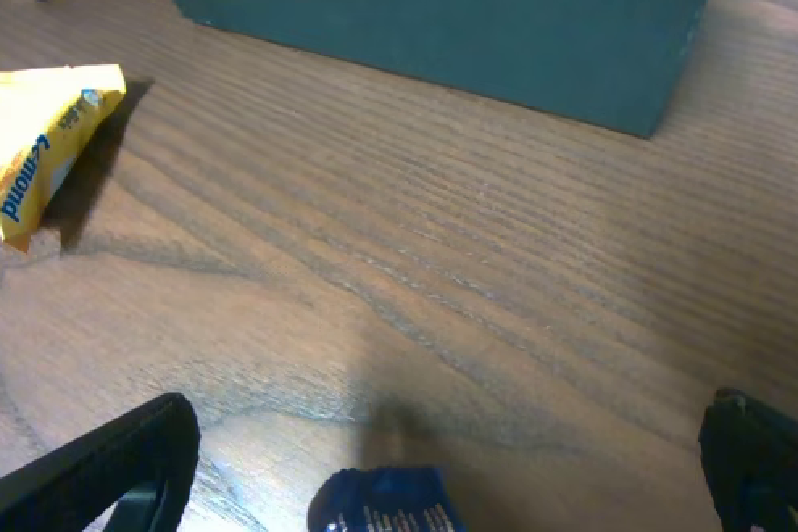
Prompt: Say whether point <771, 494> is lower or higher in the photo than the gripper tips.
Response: lower

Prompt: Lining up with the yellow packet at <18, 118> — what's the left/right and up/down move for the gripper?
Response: 5.7 in left, 1.4 in up

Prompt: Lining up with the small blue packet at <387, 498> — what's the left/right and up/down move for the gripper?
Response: 0.5 in left, 1.3 in down

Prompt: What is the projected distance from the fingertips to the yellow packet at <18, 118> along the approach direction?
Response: 4.1 in

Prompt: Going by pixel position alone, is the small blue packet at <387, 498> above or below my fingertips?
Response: below

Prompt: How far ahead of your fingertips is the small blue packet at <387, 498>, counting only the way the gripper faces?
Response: 0.5 in

